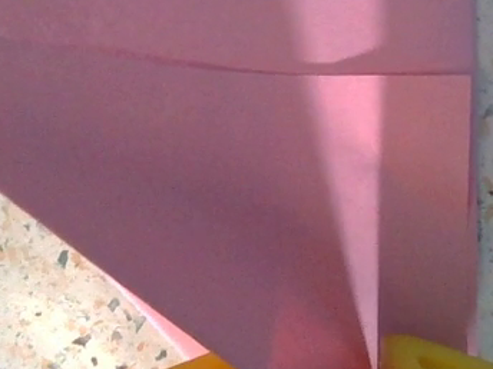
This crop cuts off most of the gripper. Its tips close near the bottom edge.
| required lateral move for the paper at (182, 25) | Left |
